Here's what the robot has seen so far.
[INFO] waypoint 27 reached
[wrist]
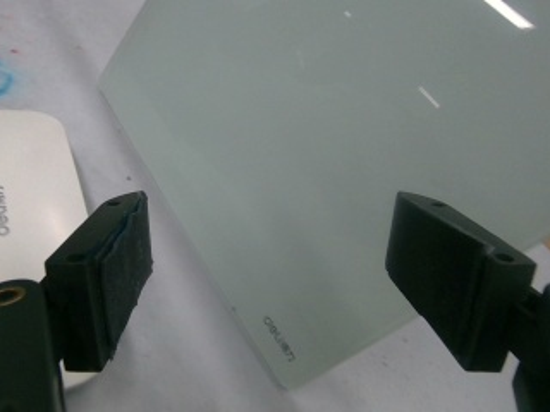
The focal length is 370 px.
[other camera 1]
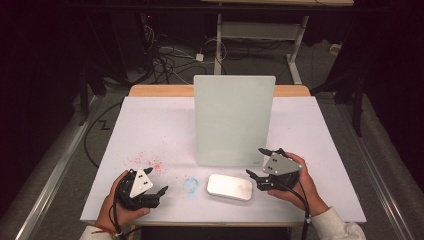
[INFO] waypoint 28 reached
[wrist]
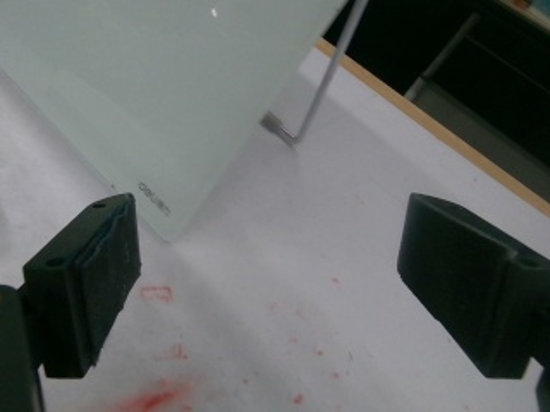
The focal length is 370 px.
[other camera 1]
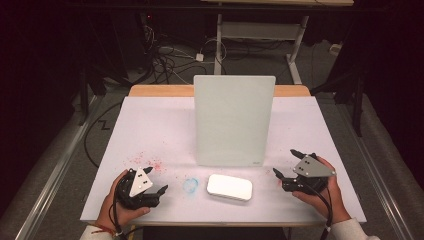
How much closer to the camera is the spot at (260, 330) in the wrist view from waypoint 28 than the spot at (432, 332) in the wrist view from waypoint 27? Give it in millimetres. 63 mm
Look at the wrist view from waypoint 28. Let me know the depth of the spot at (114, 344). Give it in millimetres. 142 mm
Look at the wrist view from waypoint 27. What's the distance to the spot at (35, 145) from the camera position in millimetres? 160 mm
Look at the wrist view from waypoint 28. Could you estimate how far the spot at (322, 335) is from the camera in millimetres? 187 mm
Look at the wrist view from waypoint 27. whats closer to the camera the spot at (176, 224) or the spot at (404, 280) the spot at (404, 280)
